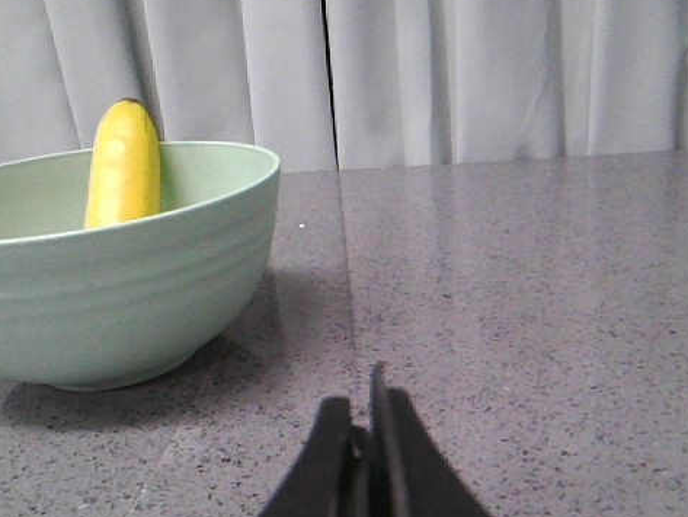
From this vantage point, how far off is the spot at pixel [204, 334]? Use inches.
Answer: It's about 13.8 in away.
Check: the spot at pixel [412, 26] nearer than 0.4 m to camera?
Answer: No.
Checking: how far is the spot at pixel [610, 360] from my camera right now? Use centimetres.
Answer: Maybe 34.7 cm.
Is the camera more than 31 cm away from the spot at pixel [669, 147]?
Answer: Yes.
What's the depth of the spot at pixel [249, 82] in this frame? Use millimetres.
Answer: I'd estimate 766 mm.
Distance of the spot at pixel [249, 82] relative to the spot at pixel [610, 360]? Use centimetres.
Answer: That's roughly 53.4 cm.
